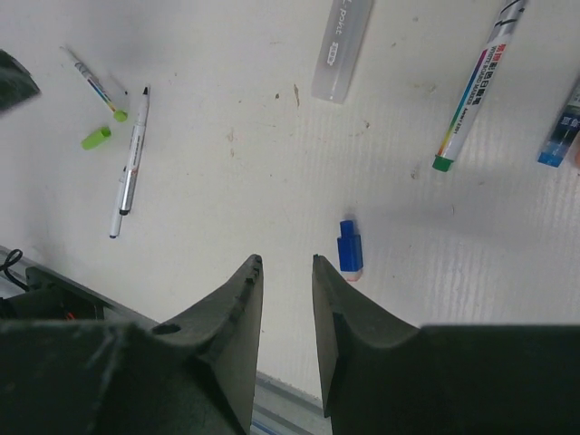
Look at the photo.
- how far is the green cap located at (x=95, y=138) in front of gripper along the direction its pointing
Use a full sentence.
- The approach-axis offset between the TCP and the green cap located at (x=95, y=138) is 222 mm.
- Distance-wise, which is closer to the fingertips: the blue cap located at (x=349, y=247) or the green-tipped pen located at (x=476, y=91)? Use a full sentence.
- Comparing the blue cap located at (x=349, y=247) with the green-tipped pen located at (x=476, y=91), the fingertips are nearer to the blue cap.
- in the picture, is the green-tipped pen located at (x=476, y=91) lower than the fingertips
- No.
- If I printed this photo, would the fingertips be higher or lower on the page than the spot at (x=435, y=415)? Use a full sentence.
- In the photo, the fingertips appear higher than the spot at (x=435, y=415).
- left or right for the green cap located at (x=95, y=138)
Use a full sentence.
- Relative to my fingers, the green cap located at (x=95, y=138) is on my left.
